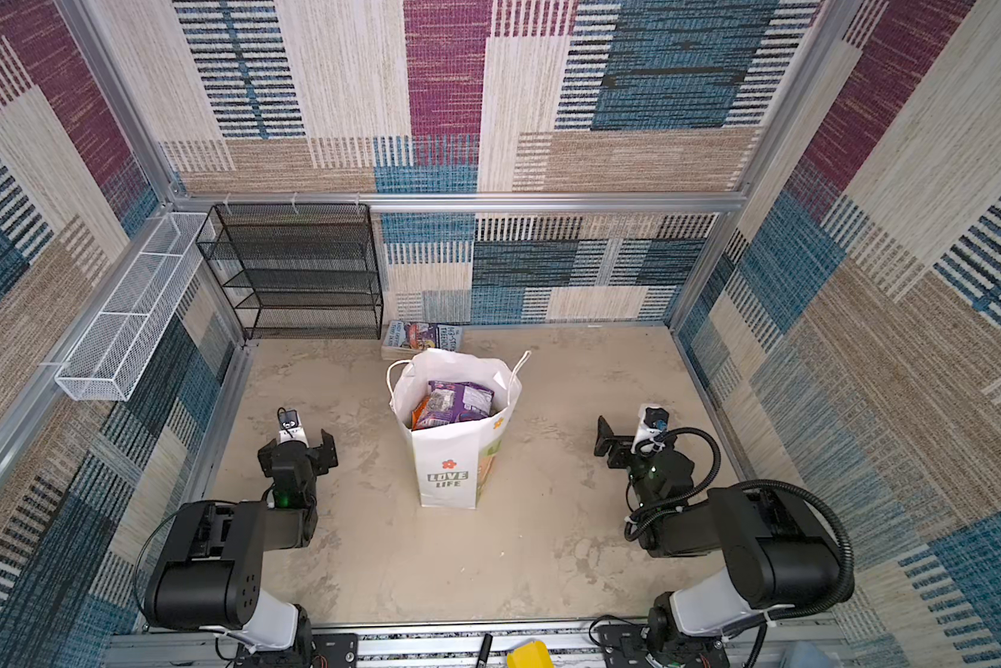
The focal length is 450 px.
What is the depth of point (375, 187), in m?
0.965
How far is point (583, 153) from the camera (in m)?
0.923
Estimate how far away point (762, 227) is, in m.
0.946
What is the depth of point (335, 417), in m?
1.056
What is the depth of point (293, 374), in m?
1.148
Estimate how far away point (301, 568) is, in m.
0.847
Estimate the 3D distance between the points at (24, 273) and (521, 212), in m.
0.893
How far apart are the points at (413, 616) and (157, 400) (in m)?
0.646
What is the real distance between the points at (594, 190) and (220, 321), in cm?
96.9
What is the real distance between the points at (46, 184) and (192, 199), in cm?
30.0
